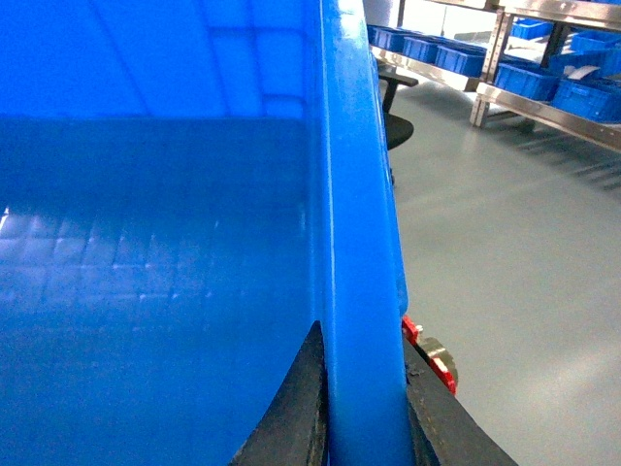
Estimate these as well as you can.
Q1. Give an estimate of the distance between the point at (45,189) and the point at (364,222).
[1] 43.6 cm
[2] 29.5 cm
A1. [2]

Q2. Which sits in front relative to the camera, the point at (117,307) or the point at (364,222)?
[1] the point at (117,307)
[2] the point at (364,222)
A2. [2]

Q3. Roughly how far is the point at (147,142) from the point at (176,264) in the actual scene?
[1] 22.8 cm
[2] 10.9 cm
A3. [2]

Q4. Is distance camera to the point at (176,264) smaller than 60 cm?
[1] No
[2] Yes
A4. [2]

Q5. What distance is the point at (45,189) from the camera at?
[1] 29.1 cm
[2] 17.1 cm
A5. [1]

